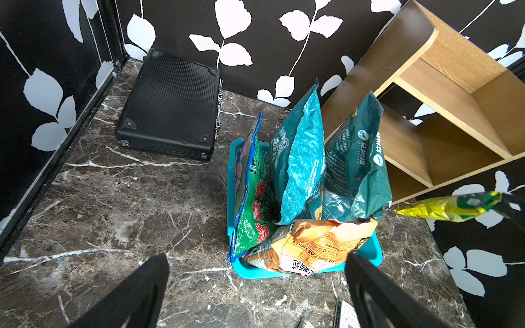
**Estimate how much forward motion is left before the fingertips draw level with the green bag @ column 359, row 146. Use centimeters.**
Roughly 21.5 cm.

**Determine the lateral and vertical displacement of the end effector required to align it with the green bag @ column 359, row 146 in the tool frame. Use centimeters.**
16.7 cm to the right, then 3.0 cm down.

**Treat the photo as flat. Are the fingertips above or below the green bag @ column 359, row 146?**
Below.

